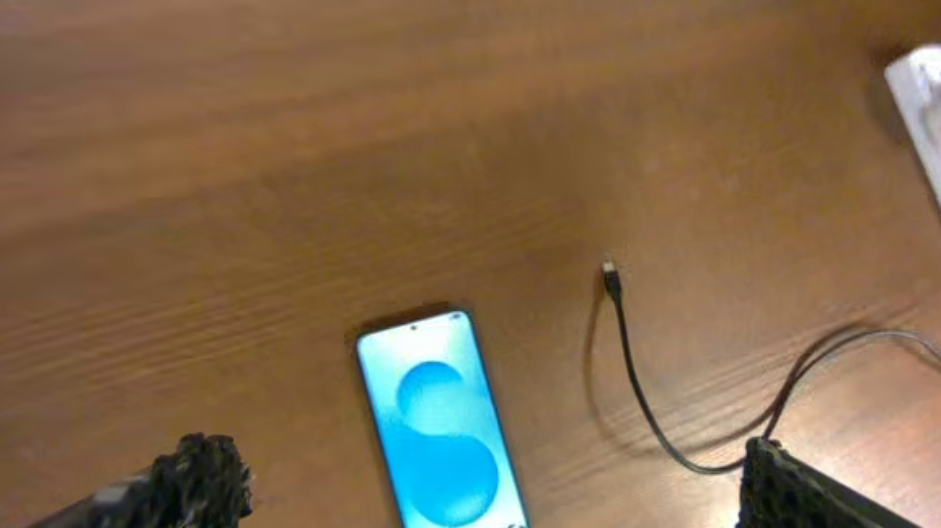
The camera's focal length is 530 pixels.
The phone at (455,488): how far above or below the gripper axis, as the wrist camera sees it in inches?
down 7.3

How far should the hand move laterally to line up with the phone at (455,488) in inches?
left 1.1

How far to go forward till I'm level with the phone at (455,488) in inches?
6.6

